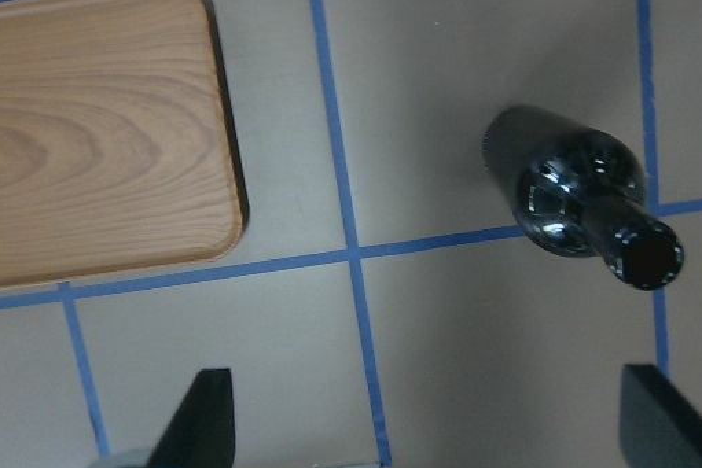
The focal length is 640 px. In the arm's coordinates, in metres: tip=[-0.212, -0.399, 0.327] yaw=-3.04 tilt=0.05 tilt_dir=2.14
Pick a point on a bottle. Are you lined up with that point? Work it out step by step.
Bottle: at (572, 183)
Going straight down, the gripper lands at: (381, 156)
Offset right in the image: about 0.095 m
Offset up in the image: about 0.012 m (measured parallel to the ground, though from here the point appears below the landing spot)
Image right, in the arm's axes = (cos(yaw), sin(yaw)) = (cos(-3.04), sin(-3.04)) = (-0.995, -0.101)
Image up, in the arm's axes = (-sin(yaw), cos(yaw)) = (0.101, -0.995)
Move = offset right * image right + offset up * image up = 0.095 * (-0.995, -0.101) + 0.012 * (0.101, -0.995) = (-0.093, -0.022) m
Target = tip + move = (-0.212, -0.399) + (-0.093, -0.022) = (-0.305, -0.421) m
Distance to move = sqrt((-0.093)^2 + (-0.022)^2) = 0.096 m
Lined up (within 0.02 m)? 0.096 >= 0.02, so no
